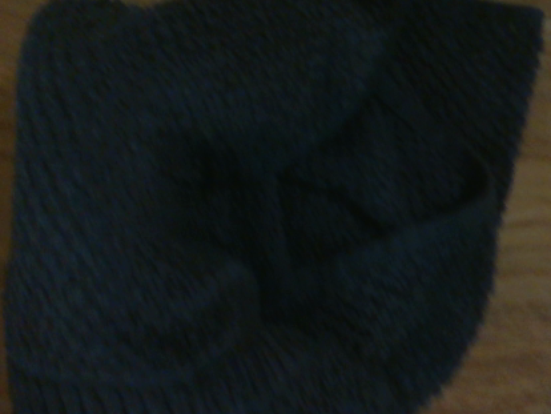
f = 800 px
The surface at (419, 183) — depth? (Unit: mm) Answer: 259 millimetres
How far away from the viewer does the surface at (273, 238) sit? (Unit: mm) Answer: 260 millimetres
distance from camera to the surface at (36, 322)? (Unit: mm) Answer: 229 millimetres
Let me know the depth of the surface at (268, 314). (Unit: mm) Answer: 255 millimetres
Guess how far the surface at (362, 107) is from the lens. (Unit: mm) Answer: 264 millimetres
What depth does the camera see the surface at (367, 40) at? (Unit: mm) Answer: 256 millimetres
